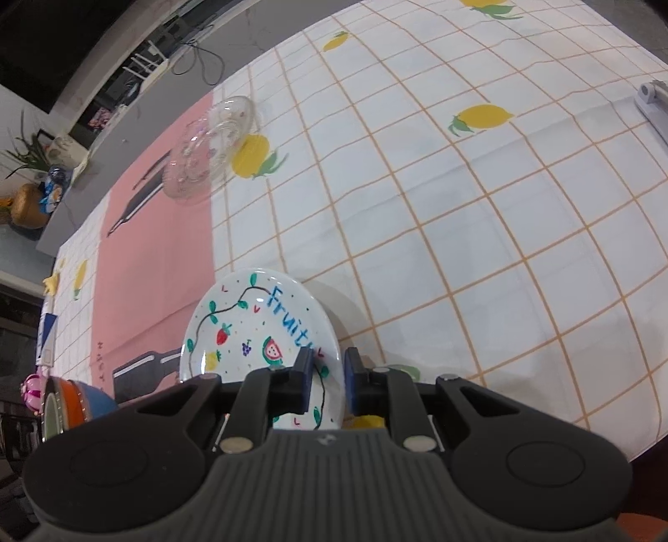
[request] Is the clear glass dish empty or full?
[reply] Empty
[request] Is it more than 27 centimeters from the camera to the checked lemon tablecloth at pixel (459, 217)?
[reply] no
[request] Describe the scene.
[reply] A black gripper reaches over a table covered with a white grid-patterned cloth printed with lemons and a pink section. A white plate decorated with fruit and the word "Fruit" sits in front of the gripper, with a clear glass dish farther away. Stacked colorful cups or bowls are at the left edge, and a grey surface with a plant and other items is in the background.
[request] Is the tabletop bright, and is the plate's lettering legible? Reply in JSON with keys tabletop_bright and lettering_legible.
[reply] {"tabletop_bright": true, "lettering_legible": true}
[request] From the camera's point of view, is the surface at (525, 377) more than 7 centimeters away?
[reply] yes
